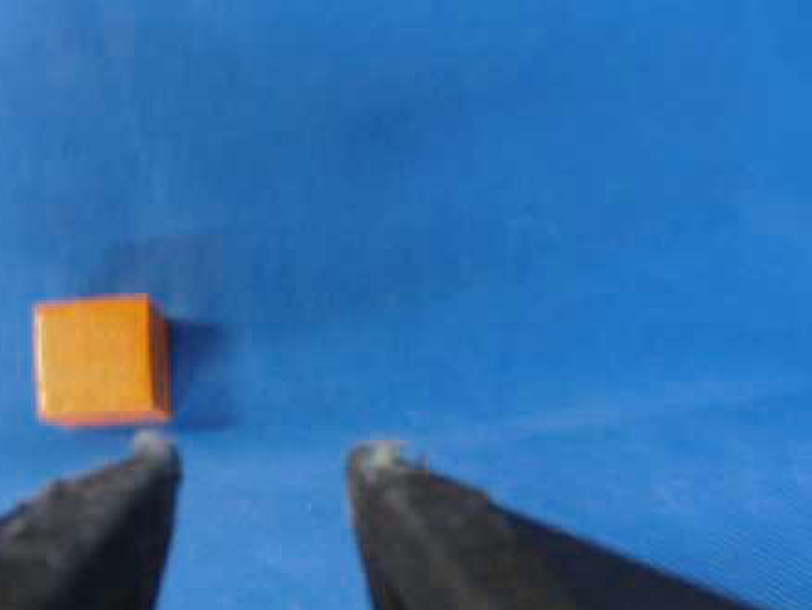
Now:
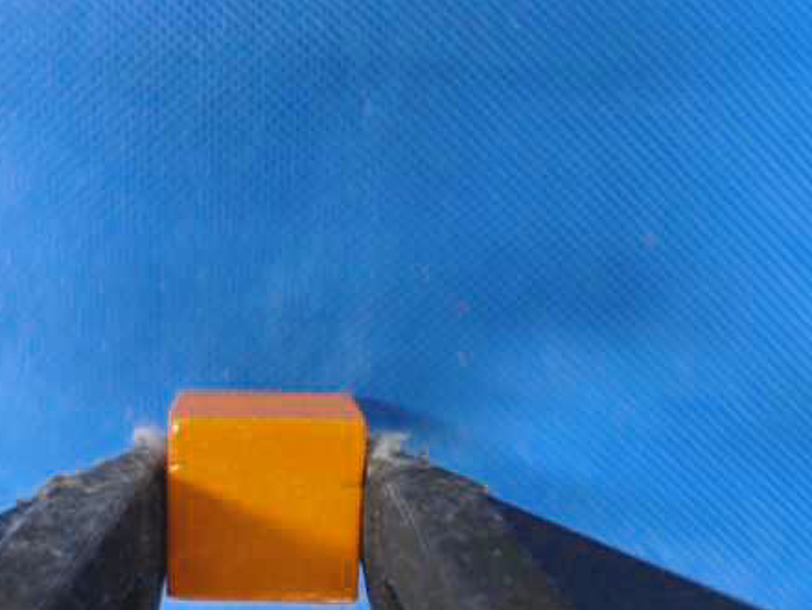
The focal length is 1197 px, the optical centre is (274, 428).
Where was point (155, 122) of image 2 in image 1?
[32, 216]
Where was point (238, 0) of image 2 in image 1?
[68, 136]
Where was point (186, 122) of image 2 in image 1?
[50, 212]
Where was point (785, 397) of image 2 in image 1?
[472, 301]
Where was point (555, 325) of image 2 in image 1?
[306, 286]
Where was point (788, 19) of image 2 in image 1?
[401, 73]
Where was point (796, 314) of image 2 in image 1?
[462, 247]
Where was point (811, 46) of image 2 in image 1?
[420, 85]
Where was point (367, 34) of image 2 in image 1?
[148, 138]
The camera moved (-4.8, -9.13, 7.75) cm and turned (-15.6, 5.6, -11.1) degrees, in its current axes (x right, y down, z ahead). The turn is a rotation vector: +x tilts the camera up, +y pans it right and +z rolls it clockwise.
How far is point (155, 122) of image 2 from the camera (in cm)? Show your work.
Same point in image 1: (32, 216)
Lens distortion: small
With the camera's turn undone = (32, 216) rotated by (15.6, -5.6, 11.1) degrees = (-37, -218)
Parallax in y = -218 - 122 = -340 px
Pixels from centre = -218 - 428 = -646 px
Depth = (focal length * move down - pixels from centre * move ahead) / parallax = (1197 * (-9.13) - (-646) * 7.75) / (-340) = (-10928.61 - (-5006.5)) / (-340) = -5922.11 / (-340) = 17.4 cm
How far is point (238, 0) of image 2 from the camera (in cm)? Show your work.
Same point in image 1: (68, 136)
Lens distortion: small
With the camera's turn undone = (68, 136) rotated by (15.6, -5.6, 11.1) degrees = (16, -307)
Parallax in y = -307 - 0 = -307 px
Pixels from centre = -307 - 428 = -735 px
Depth = (focal length * move down - pixels from centre * move ahead) / parallax = (1197 * (-9.13) - (-735) * 7.75) / (-307) = (-10928.61 - (-5696.25)) / (-307) = -5232.36 / (-307) = 17.0 cm
